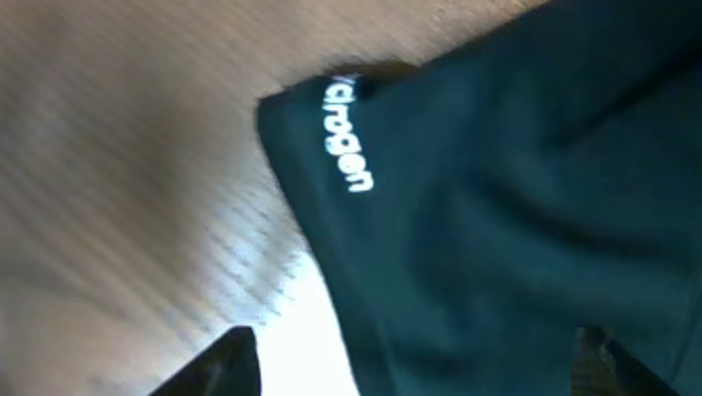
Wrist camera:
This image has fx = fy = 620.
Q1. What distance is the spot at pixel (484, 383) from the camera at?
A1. ~20.7 cm

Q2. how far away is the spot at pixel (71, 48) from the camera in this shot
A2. ~23.2 cm

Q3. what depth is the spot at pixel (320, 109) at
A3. ~20.8 cm

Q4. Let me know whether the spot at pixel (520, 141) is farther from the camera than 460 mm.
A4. no

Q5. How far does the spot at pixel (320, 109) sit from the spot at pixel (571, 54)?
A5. ~8.3 cm

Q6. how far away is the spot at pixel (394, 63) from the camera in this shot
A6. ~20.0 cm

